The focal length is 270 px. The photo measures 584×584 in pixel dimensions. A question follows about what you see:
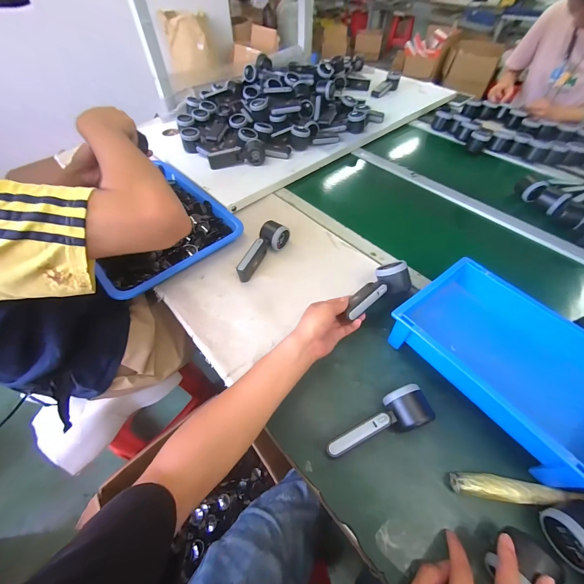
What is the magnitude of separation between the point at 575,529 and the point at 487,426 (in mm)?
128

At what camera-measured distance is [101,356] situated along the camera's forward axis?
1.925ft

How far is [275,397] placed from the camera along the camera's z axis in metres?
0.38

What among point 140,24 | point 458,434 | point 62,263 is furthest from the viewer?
point 140,24

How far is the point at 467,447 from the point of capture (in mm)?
433

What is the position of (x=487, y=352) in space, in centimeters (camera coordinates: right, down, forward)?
(36.0, 11.1, 50.3)

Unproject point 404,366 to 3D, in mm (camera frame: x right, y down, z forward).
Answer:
(200, 132, 489)

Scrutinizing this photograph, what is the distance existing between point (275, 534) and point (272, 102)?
1.15m

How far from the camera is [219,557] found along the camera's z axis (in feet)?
1.53

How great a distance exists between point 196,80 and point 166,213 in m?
2.36

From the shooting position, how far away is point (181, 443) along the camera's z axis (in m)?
0.32

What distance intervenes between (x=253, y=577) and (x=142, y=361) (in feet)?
1.52

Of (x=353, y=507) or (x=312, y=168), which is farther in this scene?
(x=312, y=168)

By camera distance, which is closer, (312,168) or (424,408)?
(424,408)

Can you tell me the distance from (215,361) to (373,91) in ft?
4.03

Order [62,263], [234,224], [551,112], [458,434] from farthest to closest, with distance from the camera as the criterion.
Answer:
[551,112] → [234,224] → [458,434] → [62,263]

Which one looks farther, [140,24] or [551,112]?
[551,112]

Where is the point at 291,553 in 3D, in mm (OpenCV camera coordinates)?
(-1, 486, 508)

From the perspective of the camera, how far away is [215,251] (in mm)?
643

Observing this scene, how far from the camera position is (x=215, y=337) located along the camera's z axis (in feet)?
1.73

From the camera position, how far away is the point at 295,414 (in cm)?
44.3

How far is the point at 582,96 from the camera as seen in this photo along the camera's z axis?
1.04 meters

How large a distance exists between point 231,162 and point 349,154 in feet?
1.31
